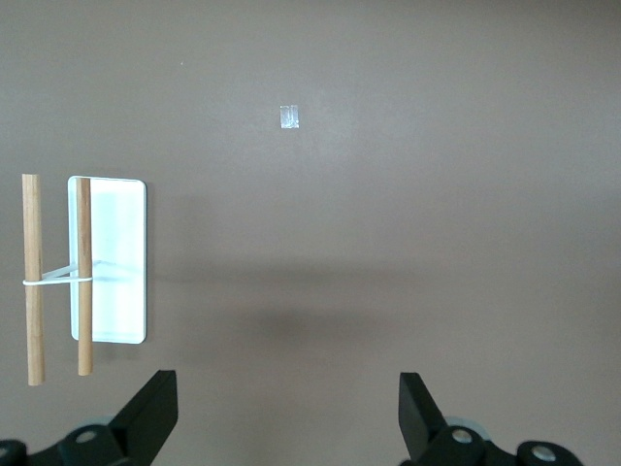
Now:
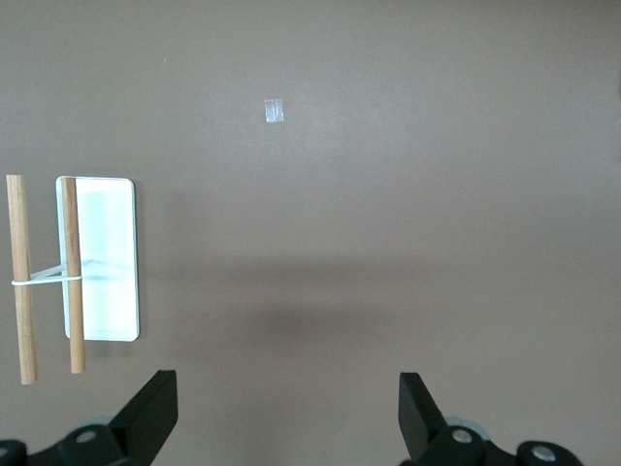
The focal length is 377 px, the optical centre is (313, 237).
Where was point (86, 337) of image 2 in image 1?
[94, 339]
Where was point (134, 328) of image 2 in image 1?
[141, 331]
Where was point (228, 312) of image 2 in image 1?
[236, 317]
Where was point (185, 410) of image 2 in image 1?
[189, 414]
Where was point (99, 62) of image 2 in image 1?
[116, 63]
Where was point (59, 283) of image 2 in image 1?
[68, 284]
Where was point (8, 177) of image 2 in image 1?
[24, 176]
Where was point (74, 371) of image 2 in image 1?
[81, 373]
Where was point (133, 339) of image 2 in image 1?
[139, 341]
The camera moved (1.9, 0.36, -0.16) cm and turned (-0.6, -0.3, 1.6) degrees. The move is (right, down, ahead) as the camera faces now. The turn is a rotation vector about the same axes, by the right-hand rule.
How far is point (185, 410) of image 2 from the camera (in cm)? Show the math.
Match in image 1: (189, 414)
Lens distortion: small
Corrected for the turn = (189, 414) rotated by (0.6, 0.3, -1.6) degrees = (197, 412)
Shift in x = 197 − 185 = 12 px
Pixels from centre = 197 − 313 = -116 px
Depth = (focal length × move right − pixels from centre × move ahead) ÷ shift = (377 × 1.9 − (-116) × (-0.16)) ÷ 12 = (716.3 − 18.56) ÷ 12 = 697.74 ÷ 12 = 58.1 cm
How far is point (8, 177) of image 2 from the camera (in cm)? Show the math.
Match in image 1: (24, 176)
Lens distortion: small
Corrected for the turn = (24, 176) rotated by (0.6, 0.3, -1.6) degrees = (25, 180)
Shift in x = 25 − 8 = 17 px
Pixels from centre = 25 − 313 = -288 px
Depth = (focal length × move right − pixels from centre × move ahead) ÷ shift = (377 × 1.9 − (-288) × (-0.16)) ÷ 17 = (716.3 − 46.08) ÷ 17 = 670.22 ÷ 17 = 39.4 cm
